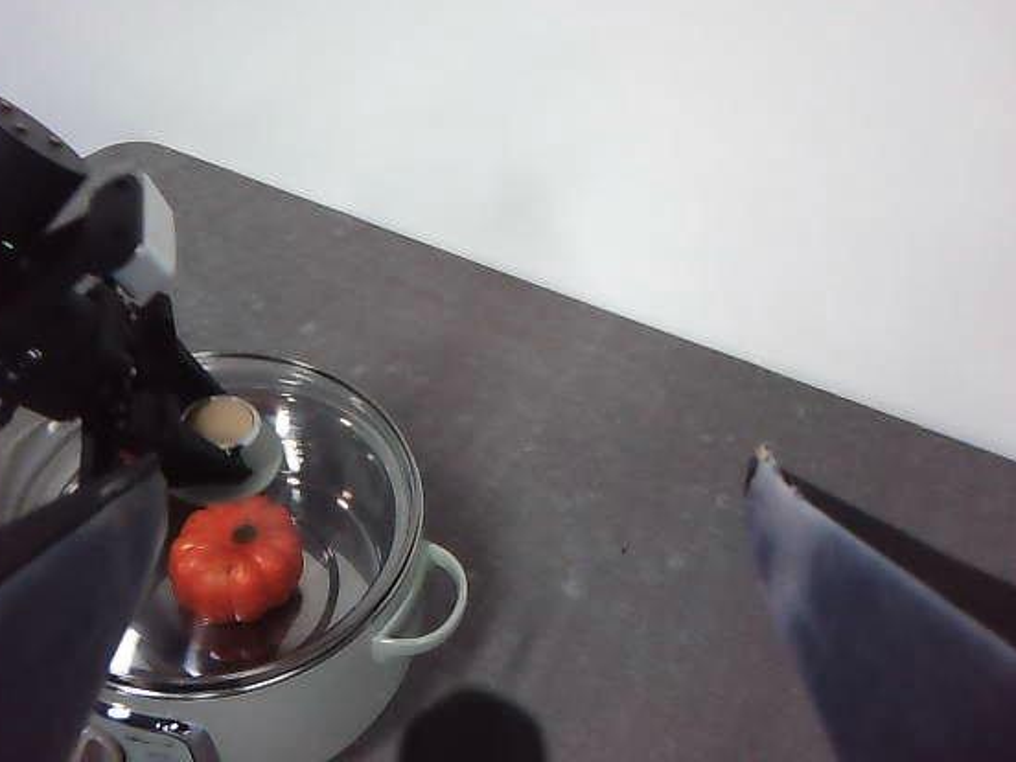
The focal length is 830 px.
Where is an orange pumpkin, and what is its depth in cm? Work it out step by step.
Location: (236, 554)
Edge pixels: (170, 576), (302, 549)
Size in pixels = sqrt((302 - 170)^2 + (576 - 549)^2) = 135 px
Actual size: about 7.8 cm
Depth = focal length * actual size / size in pixels = 830 * 7.8 / 135 = 48.0 cm
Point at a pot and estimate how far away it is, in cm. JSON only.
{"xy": [315, 707], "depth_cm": 44.3}
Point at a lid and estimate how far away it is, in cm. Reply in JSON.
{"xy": [352, 470], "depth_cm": 56.6}
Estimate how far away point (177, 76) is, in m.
1.00
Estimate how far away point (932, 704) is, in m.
0.09
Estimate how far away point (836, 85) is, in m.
0.66
